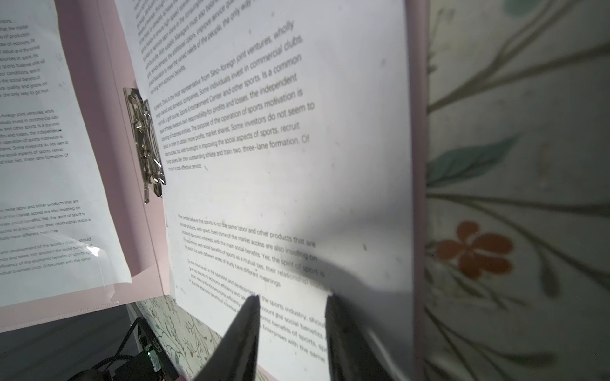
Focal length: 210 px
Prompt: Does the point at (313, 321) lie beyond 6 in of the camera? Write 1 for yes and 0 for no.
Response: 0

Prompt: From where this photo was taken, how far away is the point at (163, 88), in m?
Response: 0.151

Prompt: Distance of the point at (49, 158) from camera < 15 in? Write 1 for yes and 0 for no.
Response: 1

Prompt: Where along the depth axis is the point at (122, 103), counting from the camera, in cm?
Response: 21.0

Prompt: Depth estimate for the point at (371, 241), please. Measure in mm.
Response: 74

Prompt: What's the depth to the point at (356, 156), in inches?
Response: 2.8

